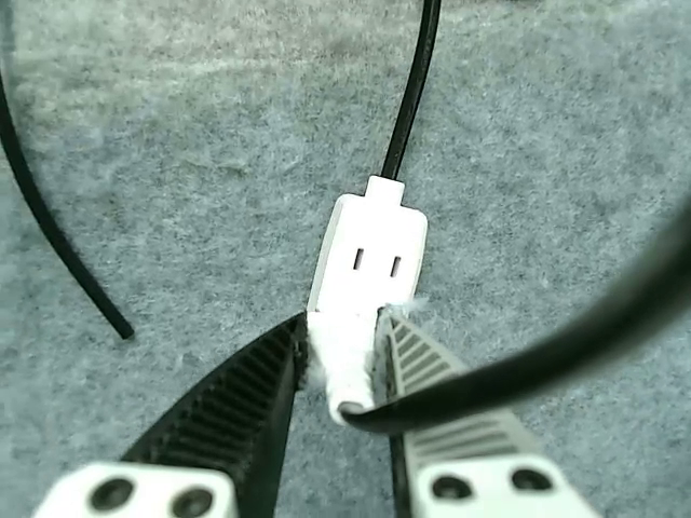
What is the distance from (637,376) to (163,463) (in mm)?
189

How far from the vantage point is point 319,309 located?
0.483ft

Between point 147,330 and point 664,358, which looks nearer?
point 147,330

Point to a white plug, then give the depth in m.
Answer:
(343, 372), 0.118 m

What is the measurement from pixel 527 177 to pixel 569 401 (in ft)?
0.297

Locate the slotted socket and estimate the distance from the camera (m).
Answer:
[366,254], 0.148 m

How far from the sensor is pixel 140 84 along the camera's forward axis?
0.481ft

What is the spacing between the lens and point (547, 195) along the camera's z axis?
6.96 inches

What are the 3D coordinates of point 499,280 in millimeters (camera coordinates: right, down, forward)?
(56, 7, 179)

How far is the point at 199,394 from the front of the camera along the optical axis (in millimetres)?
96

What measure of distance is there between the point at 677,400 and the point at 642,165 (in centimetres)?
9.9

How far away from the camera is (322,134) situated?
0.158 metres

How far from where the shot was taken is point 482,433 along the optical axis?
0.085m

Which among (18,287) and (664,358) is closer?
(18,287)

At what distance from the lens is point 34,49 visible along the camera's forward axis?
140 millimetres

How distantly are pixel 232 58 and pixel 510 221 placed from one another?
0.356 ft

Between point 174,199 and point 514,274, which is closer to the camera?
point 174,199

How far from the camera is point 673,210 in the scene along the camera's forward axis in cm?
18.7

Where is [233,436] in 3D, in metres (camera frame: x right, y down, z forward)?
(-0.020, 0.032, 0.088)
